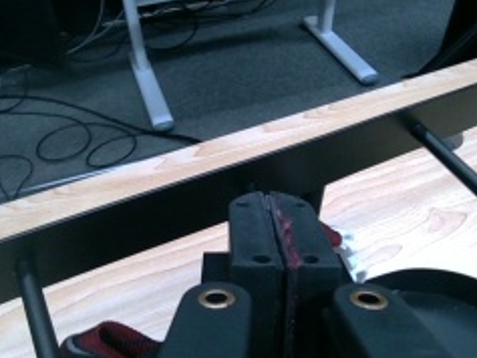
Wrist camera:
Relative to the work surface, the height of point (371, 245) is 0 cm.
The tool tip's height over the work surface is 19 cm.
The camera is 28 cm above the work surface.
